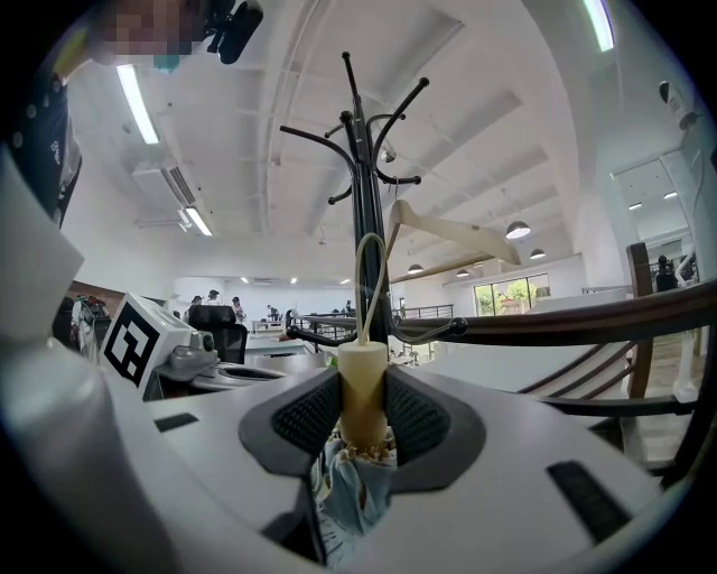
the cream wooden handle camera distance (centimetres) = 9.8
